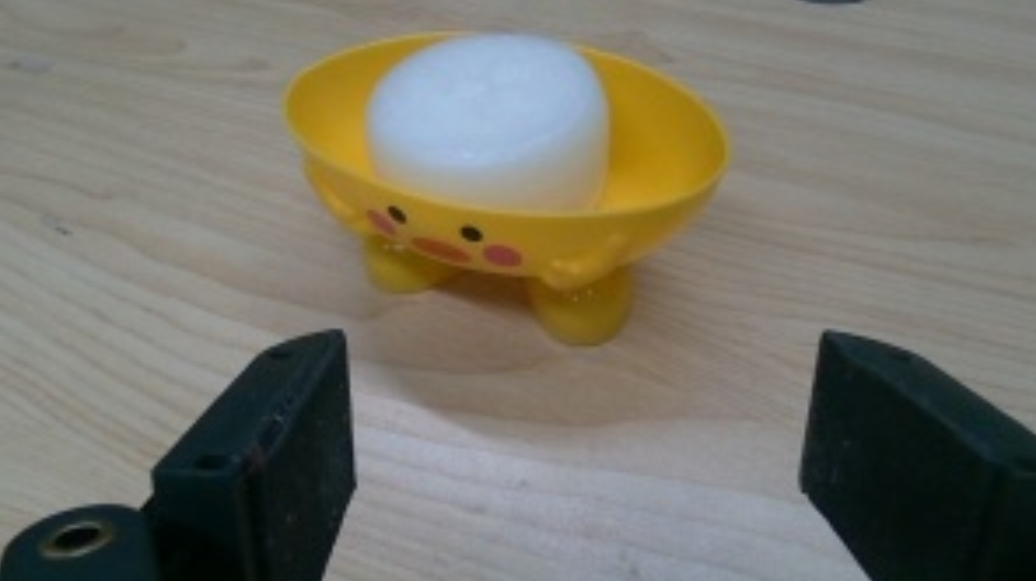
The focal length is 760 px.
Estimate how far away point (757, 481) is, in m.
0.194
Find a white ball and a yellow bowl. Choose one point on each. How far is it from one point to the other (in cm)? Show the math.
White ball: pixel (488, 117), depth ≈ 19.0 cm
Yellow bowl: pixel (432, 239), depth ≈ 19.6 cm
Offset across the image ≈ 3.3 cm
Depth offset = 19.6 - 19.0 = 0.6 cm
Total distance = sqrt(offset across the image^2 + depth offset^2) = sqrt(3.3^2 + 0.6^2) = 3.4 cm
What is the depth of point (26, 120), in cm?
32.5
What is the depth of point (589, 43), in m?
0.326
